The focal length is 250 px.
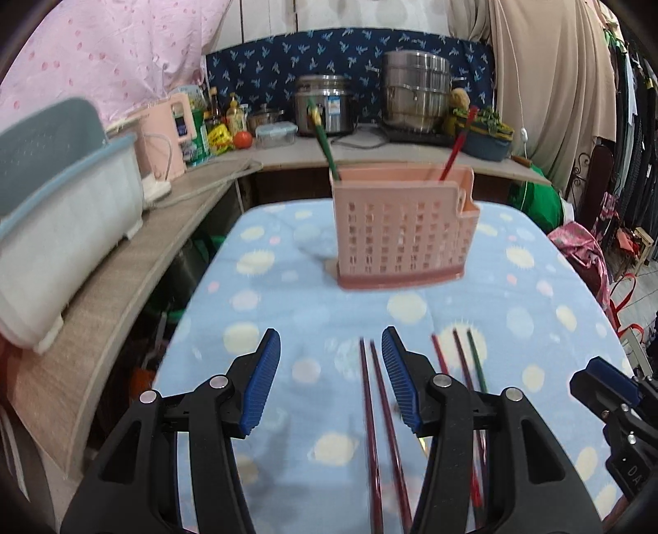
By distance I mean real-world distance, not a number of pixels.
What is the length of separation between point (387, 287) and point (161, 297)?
1.745ft

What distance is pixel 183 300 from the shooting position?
1.796ft

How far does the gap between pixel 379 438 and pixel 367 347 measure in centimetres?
10.3

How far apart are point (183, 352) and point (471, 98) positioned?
55.24 inches

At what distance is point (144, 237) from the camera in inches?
14.03

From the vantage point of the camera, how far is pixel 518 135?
0.83 metres

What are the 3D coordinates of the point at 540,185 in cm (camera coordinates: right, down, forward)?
(89.3, -34.1, 75.3)

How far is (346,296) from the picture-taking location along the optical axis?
324 millimetres

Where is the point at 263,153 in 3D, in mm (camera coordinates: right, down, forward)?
(-228, -391, 790)

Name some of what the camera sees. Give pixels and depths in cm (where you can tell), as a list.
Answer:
- navy leaf-print cloth (288, 70): 92.6 cm
- pink perforated plastic utensil caddy (403, 230): 27.8 cm
- red chopstick (456, 143)
- wood-grain counter (123, 287): 25.9 cm
- green chopstick (325, 143): 26.3 cm
- steel rice cooker (325, 111)

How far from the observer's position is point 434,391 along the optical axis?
70mm

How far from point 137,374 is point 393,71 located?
1.11 metres

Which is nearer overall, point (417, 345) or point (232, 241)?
point (417, 345)

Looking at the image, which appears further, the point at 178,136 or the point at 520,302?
the point at 178,136

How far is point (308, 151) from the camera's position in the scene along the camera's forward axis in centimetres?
74.9

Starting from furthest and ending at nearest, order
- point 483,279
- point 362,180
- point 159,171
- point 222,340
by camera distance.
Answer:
point 159,171 > point 483,279 > point 362,180 > point 222,340

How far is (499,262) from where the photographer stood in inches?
13.76

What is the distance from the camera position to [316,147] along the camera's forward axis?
78.9 cm
